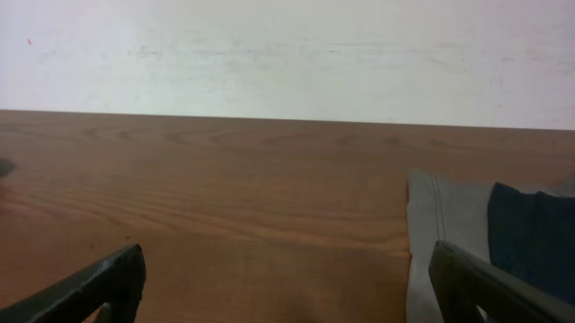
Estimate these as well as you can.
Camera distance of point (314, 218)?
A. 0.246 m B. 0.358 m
B
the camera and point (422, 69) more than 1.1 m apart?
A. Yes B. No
B
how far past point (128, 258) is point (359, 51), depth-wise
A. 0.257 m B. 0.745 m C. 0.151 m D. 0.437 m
D
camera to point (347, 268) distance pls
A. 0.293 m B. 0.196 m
A
